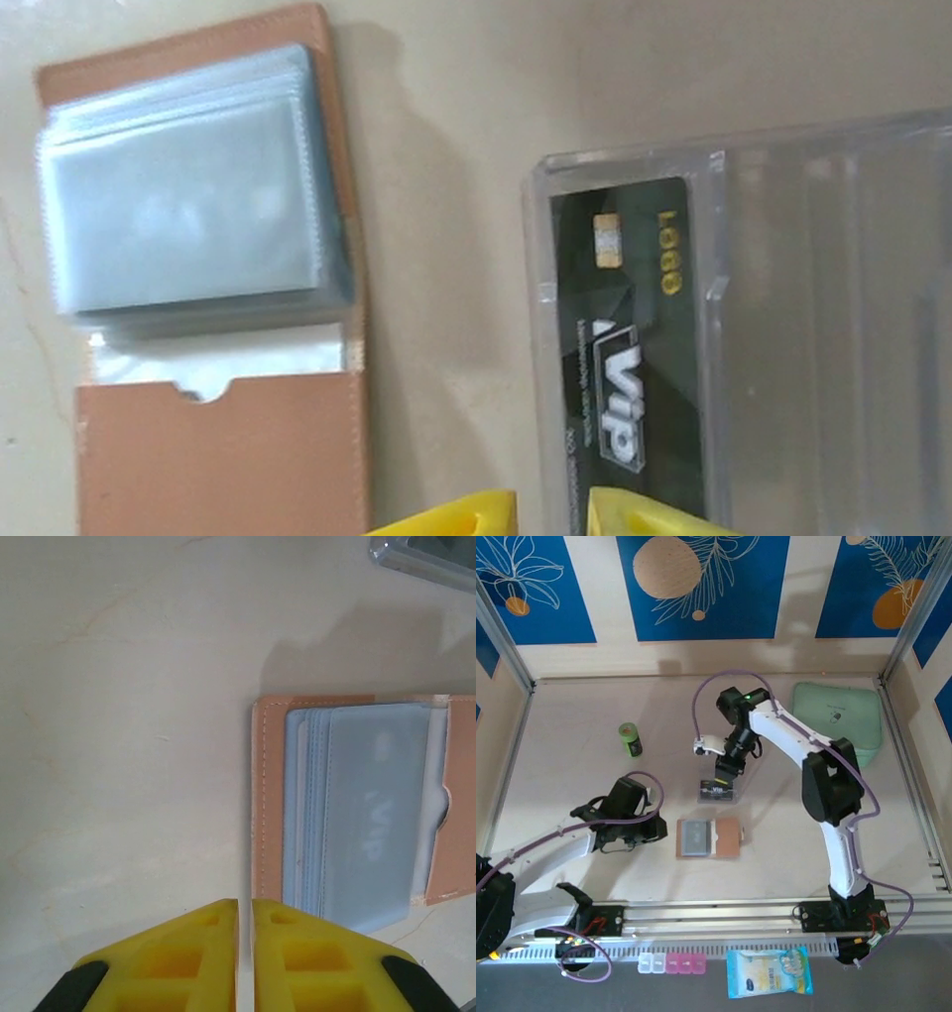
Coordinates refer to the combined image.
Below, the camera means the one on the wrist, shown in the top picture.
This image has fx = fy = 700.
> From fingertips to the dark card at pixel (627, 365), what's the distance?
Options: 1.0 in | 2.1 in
2.1 in
